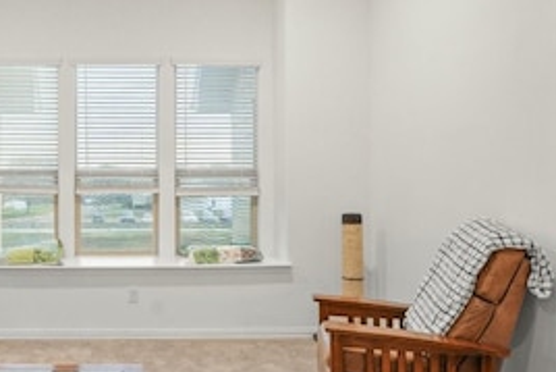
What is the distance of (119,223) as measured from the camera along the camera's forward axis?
17.4 feet

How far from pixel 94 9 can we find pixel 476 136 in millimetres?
3181

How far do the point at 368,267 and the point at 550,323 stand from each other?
197 cm

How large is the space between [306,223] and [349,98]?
1084 millimetres

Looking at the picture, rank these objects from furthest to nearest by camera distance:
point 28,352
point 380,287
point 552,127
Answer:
point 380,287
point 28,352
point 552,127

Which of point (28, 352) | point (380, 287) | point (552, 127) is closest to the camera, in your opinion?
point (552, 127)

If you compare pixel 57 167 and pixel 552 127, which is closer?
pixel 552 127

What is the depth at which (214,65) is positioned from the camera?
541 cm

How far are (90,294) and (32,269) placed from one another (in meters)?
0.53

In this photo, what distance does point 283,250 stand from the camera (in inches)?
209

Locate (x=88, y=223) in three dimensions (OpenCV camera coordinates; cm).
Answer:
(-168, 34, 523)

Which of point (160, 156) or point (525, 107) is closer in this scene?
point (525, 107)

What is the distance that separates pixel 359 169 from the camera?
5373 mm

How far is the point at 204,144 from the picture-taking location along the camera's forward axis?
5467mm

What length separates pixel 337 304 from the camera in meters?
3.86

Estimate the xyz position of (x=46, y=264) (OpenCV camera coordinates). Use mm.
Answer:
(-1903, 657, 4788)

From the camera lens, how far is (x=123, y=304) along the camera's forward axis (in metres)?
4.97

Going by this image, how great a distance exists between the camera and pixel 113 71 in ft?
17.1

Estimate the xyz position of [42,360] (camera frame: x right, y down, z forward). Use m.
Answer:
(-1.70, 1.28, 4.22)

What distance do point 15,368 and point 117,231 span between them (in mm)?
2627

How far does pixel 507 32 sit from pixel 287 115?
1927 millimetres

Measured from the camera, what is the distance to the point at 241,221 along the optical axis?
18.4 ft
